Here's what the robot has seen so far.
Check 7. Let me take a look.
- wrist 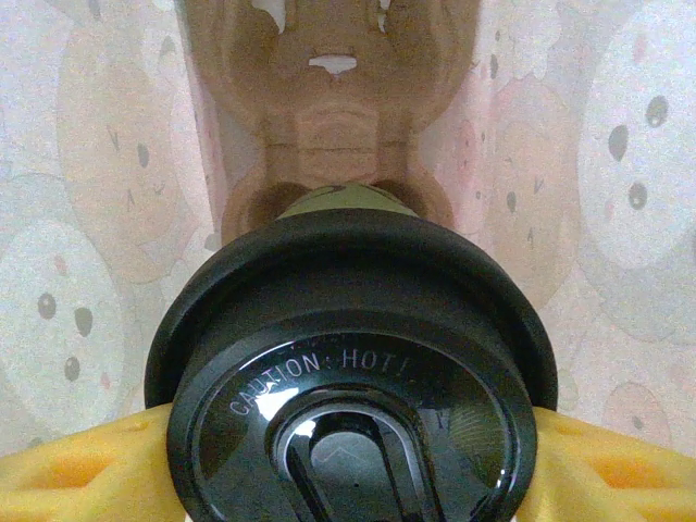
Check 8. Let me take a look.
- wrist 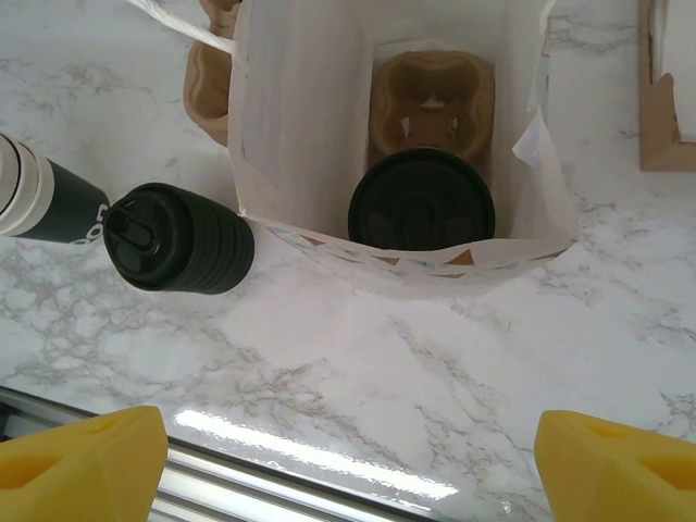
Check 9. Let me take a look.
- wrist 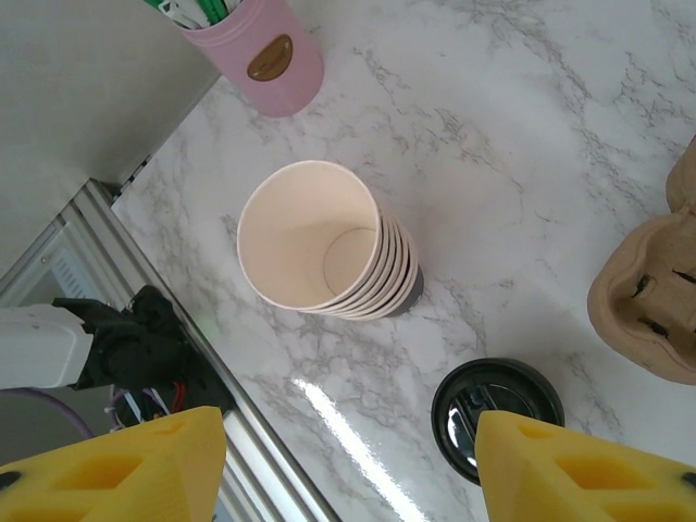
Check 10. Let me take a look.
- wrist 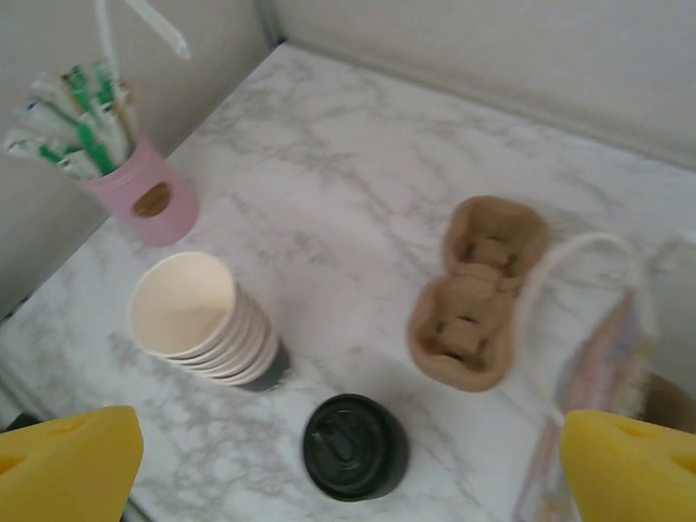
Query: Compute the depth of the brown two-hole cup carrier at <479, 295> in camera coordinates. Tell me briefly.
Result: I'd say 44.1 cm.
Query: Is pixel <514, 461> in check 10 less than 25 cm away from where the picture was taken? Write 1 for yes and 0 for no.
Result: 0
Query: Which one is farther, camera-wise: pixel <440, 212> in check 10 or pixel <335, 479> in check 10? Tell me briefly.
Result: Pixel <440, 212> in check 10 is more distant.
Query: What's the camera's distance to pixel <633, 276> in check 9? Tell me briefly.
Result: 30.6 cm.
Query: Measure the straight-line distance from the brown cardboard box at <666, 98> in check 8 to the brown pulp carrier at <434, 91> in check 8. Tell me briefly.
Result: They're about 18.6 cm apart.
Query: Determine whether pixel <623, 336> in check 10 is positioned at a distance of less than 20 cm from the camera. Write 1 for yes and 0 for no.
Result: 0
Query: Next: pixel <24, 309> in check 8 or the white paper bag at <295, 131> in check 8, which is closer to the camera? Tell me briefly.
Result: That would be the white paper bag at <295, 131> in check 8.
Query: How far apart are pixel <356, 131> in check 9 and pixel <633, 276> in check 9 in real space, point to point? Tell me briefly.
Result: ~31.7 cm
